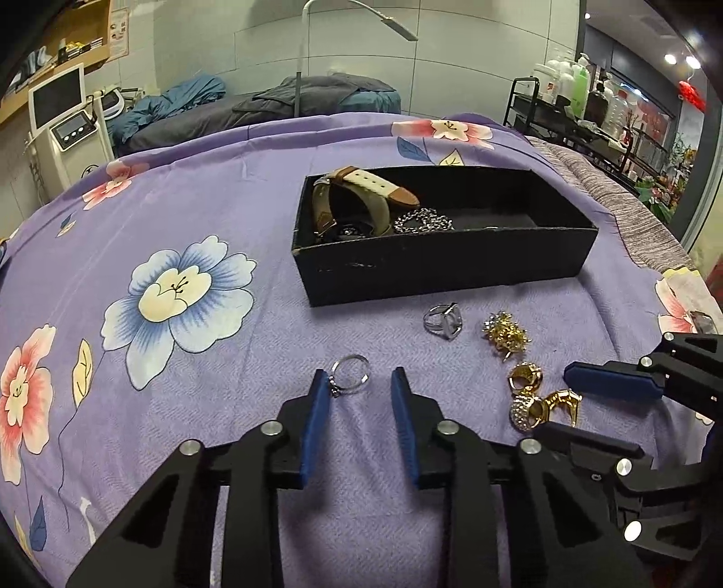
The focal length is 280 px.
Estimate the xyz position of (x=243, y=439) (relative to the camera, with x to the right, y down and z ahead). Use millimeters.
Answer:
(-36, 41, 73)

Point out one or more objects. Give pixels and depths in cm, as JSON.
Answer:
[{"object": "bed", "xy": [181, 181], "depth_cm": 30.7}]

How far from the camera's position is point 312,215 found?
0.19 m

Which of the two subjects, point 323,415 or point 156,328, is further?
point 156,328

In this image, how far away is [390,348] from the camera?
0.14 m

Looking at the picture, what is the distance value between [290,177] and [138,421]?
0.28m

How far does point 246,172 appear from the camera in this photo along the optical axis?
0.30 m

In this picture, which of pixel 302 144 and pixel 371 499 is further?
pixel 302 144

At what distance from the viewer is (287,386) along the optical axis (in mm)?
126

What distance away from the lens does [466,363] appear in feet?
0.42

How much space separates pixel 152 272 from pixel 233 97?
1.68 m

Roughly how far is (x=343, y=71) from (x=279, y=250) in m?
1.46

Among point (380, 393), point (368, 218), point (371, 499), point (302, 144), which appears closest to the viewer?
point (371, 499)

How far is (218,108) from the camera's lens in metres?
0.84

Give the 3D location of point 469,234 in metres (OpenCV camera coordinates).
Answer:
(0.056, -0.036, 0.132)

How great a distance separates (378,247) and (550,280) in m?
0.13

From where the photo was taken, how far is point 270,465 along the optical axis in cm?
6.5

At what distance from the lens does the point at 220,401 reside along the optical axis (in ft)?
0.39
